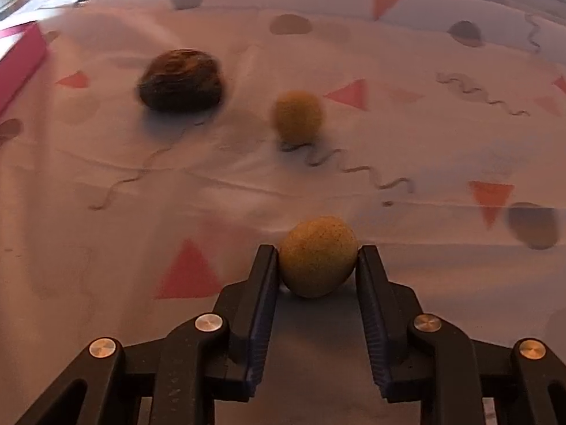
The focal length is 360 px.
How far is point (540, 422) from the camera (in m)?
0.043
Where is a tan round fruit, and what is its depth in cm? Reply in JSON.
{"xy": [319, 251], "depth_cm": 11.0}
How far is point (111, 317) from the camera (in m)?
0.105
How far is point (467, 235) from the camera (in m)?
0.142
